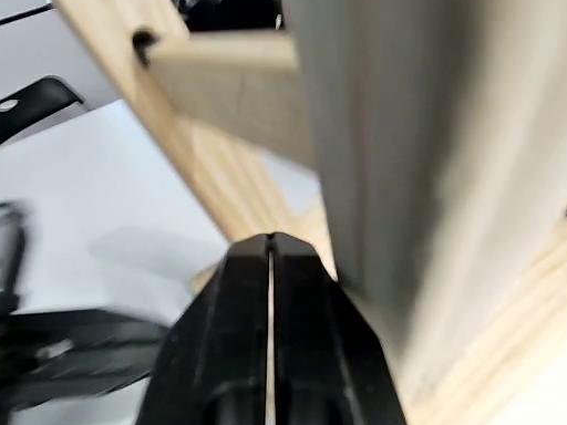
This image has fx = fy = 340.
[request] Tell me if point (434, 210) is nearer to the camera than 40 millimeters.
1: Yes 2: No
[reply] 2
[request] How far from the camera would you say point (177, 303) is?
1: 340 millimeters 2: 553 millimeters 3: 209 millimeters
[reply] 3
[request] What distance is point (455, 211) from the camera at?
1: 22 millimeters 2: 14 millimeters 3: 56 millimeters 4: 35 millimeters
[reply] 3
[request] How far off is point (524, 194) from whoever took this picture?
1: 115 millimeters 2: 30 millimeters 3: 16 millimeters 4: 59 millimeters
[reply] 4
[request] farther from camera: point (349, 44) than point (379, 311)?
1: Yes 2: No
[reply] 2
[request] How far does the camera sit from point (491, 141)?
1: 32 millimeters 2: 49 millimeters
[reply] 2
